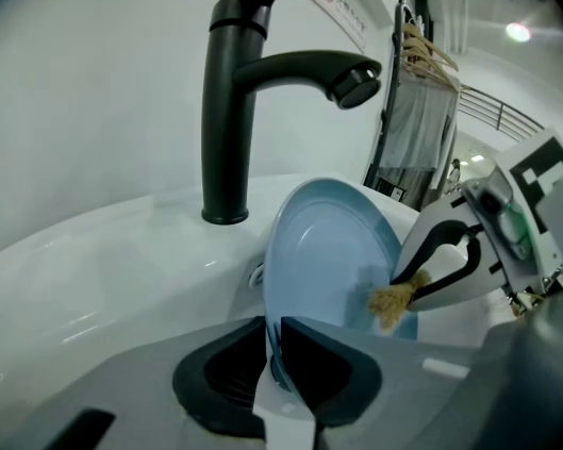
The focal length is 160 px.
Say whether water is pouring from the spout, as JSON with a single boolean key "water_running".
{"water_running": false}
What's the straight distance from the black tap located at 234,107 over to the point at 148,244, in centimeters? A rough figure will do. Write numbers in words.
Eleven centimetres
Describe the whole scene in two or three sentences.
A gripper in the foreground holds a light blue plate upright in a white basin, while a second gripper on the right presses a tan scrubber against it. A black tap stands at the back of the basin. In the background on the right, hangers and grey cloth hang from a rack near a metal railing.
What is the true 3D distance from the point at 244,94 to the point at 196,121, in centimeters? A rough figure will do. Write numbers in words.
Twelve centimetres
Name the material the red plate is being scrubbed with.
The plate is light blue; it's being scrubbed with a tan, bristly or sponge-like scrubber.
